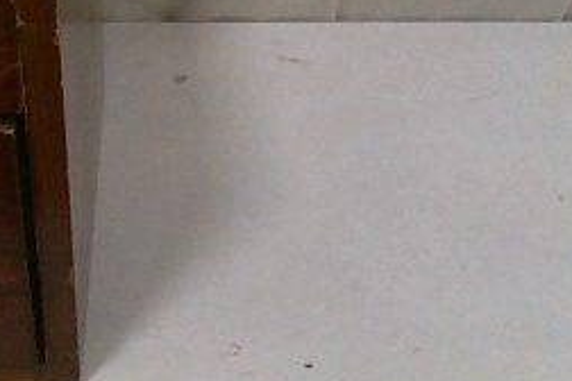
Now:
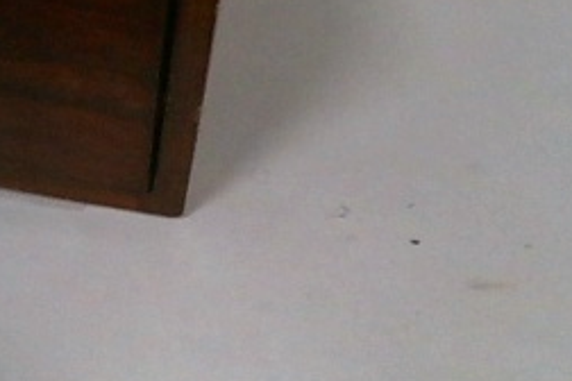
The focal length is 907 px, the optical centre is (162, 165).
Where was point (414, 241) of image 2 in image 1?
[307, 365]
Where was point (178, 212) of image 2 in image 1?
[74, 379]
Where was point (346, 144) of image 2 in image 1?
[231, 286]
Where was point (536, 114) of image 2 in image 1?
[404, 227]
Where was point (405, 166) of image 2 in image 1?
[290, 297]
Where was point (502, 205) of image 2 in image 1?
[387, 316]
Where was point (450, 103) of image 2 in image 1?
[323, 231]
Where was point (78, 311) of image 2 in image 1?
out of view
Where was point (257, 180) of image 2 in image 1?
[150, 336]
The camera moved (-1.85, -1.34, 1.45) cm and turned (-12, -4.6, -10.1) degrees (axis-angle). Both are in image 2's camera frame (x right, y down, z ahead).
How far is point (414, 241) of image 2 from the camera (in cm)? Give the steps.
Same point in image 1: (307, 365)
Lens distortion: small
Corrected for the turn = (307, 365) rotated by (12, 4.6, 10.1) degrees = (357, 202)
Disparity in x = 357 - 414 = -57 px
Pixels from centre = 357 - 162 = 195 px
Depth = (focal length * move right - pixels from centre * move ahead) / disparity = (907 * (-1.85) - 195 * 1.45) / (-57) = (-1677.95 - 282.75) / (-57) = -1960.7 / (-57) = 34.4 cm
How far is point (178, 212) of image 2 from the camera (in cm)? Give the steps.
Same point in image 1: (74, 379)
Lens distortion: small
Corrected for the turn = (74, 379) rotated by (12, 4.6, 10.1) degrees = (130, 174)
Disparity in x = 130 - 178 = -48 px
Pixels from centre = 130 - 162 = -32 px
Depth = (focal length * move right - pixels from centre * move ahead) / disparity = (907 * (-1.85) - (-32) * 1.45) / (-48) = (-1677.95 - (-46.4)) / (-48) = -1631.55 / (-48) = 34.0 cm
